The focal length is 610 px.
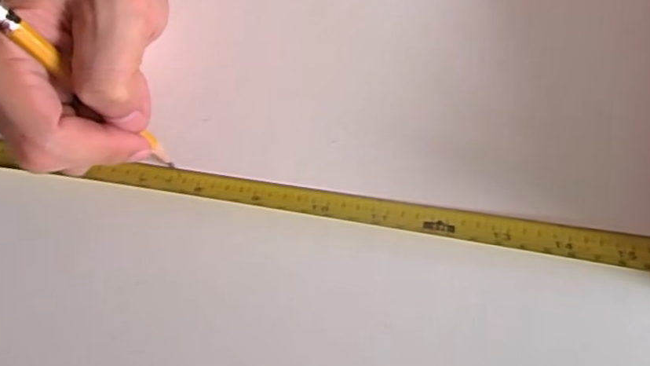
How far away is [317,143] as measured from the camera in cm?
27.7

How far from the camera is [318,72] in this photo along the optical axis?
0.288 m

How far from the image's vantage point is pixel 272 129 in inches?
10.97

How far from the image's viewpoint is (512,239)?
0.820 ft

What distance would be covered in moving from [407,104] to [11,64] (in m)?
0.161

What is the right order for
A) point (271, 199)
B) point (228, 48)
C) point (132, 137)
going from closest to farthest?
point (132, 137), point (271, 199), point (228, 48)

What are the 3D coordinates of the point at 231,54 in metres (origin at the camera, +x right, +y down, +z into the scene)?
(-0.044, -0.062, 0.293)

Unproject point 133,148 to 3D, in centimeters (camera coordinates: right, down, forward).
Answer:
(-7.3, -1.4, 24.2)

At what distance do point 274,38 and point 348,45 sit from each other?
1.43 inches

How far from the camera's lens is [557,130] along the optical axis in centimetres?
27.5

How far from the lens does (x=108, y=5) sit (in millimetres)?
214

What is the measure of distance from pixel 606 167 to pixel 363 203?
11.0 centimetres

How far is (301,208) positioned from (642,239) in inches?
5.62

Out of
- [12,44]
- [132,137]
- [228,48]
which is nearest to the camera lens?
[12,44]

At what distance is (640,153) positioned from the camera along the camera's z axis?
0.264 m

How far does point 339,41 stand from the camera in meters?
0.293

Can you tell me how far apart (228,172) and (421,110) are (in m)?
0.092

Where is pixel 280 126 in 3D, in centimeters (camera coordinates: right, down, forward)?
(-2.0, -2.6, 27.9)

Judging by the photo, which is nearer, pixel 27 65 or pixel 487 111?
pixel 27 65

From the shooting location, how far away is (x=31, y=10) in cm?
21.4

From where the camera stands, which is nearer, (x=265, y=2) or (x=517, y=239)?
(x=517, y=239)

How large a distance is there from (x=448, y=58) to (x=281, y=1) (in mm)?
88

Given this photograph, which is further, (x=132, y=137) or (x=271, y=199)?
(x=271, y=199)
